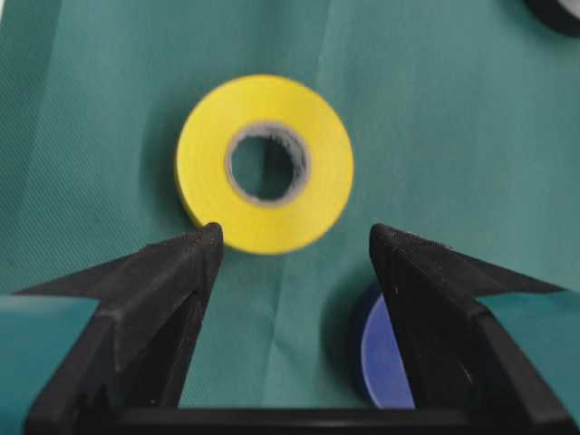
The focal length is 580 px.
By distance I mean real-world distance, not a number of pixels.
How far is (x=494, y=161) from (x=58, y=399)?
24.7 cm

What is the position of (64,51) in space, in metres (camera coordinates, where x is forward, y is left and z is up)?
(0.235, 0.088, 0.067)

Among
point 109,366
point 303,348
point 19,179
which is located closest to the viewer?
point 109,366

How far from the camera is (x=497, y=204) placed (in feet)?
0.930

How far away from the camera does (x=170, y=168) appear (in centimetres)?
24.3

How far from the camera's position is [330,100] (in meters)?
0.264

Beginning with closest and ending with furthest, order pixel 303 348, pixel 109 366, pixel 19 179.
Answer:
pixel 109 366 → pixel 19 179 → pixel 303 348

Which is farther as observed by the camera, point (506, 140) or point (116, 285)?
point (506, 140)

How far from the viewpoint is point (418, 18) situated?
0.279 m

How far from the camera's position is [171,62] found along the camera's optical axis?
24.6 cm

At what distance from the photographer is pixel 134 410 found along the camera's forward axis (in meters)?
0.087

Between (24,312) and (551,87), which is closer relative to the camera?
(24,312)

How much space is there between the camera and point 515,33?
292 millimetres

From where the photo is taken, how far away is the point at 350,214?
263 millimetres

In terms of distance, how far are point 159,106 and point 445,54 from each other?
5.54 inches

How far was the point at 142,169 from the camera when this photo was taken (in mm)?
240

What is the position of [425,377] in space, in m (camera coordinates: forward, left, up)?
(0.126, -0.032, -0.036)

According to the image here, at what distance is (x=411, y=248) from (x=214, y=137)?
0.390 feet

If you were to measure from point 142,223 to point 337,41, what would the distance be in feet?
0.399

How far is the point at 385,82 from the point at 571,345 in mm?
202

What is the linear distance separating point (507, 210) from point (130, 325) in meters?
0.232

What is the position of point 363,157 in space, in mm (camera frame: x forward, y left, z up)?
(266, -39, 26)
